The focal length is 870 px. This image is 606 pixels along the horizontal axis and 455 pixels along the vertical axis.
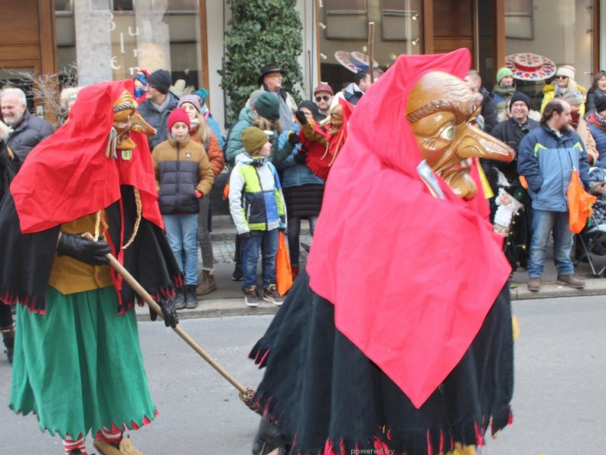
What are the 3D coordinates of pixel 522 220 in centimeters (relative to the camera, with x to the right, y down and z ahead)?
(249, -8, 990)

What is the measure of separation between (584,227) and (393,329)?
792 centimetres

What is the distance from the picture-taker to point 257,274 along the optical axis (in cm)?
935

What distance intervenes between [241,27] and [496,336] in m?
10.4

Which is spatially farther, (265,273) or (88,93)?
(265,273)

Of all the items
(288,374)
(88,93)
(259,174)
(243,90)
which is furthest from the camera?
(243,90)

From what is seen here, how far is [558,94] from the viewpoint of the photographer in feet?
36.5

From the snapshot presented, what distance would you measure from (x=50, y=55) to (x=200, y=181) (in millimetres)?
5556

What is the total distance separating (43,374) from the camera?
14.1ft

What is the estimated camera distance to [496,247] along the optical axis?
2.55 m

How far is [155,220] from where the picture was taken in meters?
4.63

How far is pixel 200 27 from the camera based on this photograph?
1329 cm

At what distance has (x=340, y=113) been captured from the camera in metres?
7.97

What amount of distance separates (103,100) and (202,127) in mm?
5016

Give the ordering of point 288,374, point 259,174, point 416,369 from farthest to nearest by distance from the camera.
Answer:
point 259,174 > point 288,374 > point 416,369

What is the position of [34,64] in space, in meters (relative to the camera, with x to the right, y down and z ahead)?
(-4.05, -2.45, 13.00)

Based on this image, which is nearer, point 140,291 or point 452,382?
point 452,382

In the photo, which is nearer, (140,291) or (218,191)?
(140,291)

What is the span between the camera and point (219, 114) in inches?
522

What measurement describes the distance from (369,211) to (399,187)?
0.11 meters

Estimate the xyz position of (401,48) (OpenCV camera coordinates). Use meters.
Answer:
(1.62, -2.94, 14.27)

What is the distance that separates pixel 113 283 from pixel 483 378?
8.03ft

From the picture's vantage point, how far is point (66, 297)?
14.4 feet
